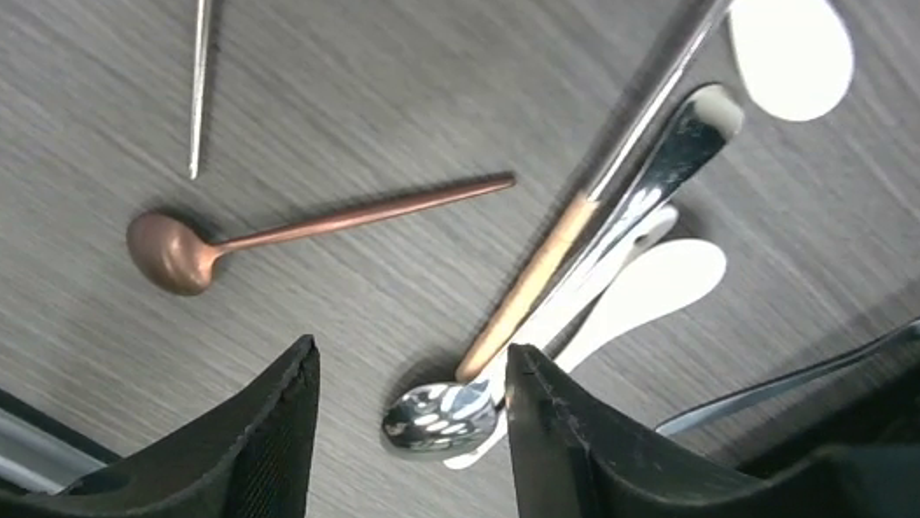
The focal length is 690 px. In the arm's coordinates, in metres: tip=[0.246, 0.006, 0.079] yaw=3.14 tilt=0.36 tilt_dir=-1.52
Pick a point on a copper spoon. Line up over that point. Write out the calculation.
Copper spoon: pixel (313, 224)
Spot straight below the gripper: (424, 217)
Gap right in the picture ≈ -0.033 m
Gap up in the picture ≈ 0.000 m
Picture right, in the arm's axes = (cos(yaw), sin(yaw)) = (cos(3.14), sin(3.14)) = (-1.000, 0.002)
Picture up, in the arm's axes = (-sin(yaw), cos(yaw)) = (-0.002, -1.000)
Move = gap right × picture right + gap up × picture up = -0.033 × (-1.000, 0.002) + 0.000 × (-0.002, -1.000) = (0.033, 0.000) m
Goal = tip + move = (0.246, 0.006) + (0.033, 0.000) = (0.279, 0.006) m
Distance to move = √(0.033² + 0.000²) = 0.033 m
Lined up before the move (within 0.02 m)? 0.033 ≥ 0.02, so no
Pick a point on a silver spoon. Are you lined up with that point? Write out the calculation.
Silver spoon: pixel (436, 413)
Spot straight below the gripper: (424, 217)
Gap right in the picture ≈ 0.004 m
Gap up in the picture ≈ -0.074 m
Picture right, in the arm's axes = (cos(yaw), sin(yaw)) = (cos(3.14), sin(3.14)) = (-1.000, 0.002)
Picture up, in the arm's axes = (-sin(yaw), cos(yaw)) = (-0.002, -1.000)
Move = gap right × picture right + gap up × picture up = 0.004 × (-1.000, 0.002) + (-0.074) × (-0.002, -1.000) = (-0.004, 0.074) m
Goal = tip + move = (0.246, 0.006) + (-0.004, 0.074) = (0.242, 0.080) m
Distance to move = √((-0.004)² + 0.074²) = 0.074 m
Lined up (within 0.02 m)? 0.074 ≥ 0.02, so no
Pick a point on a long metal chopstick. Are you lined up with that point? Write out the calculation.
Long metal chopstick: pixel (681, 58)
Spot straight below the gripper: (424, 217)
Gap right in the picture ≈ 0.068 m
Gap up in the picture ≈ 0.049 m
Picture right, in the arm's axes = (cos(yaw), sin(yaw)) = (cos(3.14), sin(3.14)) = (-1.000, 0.002)
Picture up, in the arm's axes = (-sin(yaw), cos(yaw)) = (-0.002, -1.000)
Move = gap right × picture right + gap up × picture up = 0.068 × (-1.000, 0.002) + 0.049 × (-0.002, -1.000) = (-0.068, -0.049) m
Goal = tip + move = (0.246, 0.006) + (-0.068, -0.049) = (0.178, -0.043) m
Distance to move = √((-0.068)² + (-0.049)²) = 0.084 m
Lined up (within 0.02 m)? 0.084 ≥ 0.02, so no
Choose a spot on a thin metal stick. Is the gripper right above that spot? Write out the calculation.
Thin metal stick: pixel (205, 11)
Spot straight below the gripper: (424, 217)
Gap right in the picture ≈ -0.058 m
Gap up in the picture ≈ 0.060 m
Picture right, in the arm's axes = (cos(yaw), sin(yaw)) = (cos(3.14), sin(3.14)) = (-1.000, 0.002)
Picture up, in the arm's axes = (-sin(yaw), cos(yaw)) = (-0.002, -1.000)
Move = gap right × picture right + gap up × picture up = -0.058 × (-1.000, 0.002) + 0.060 × (-0.002, -1.000) = (0.058, -0.060) m
Goal = tip + move = (0.246, 0.006) + (0.058, -0.060) = (0.304, -0.054) m
Distance to move = √(0.058² + (-0.060)²) = 0.083 m
Lined up (within 0.02 m)? 0.083 ≥ 0.02, so no
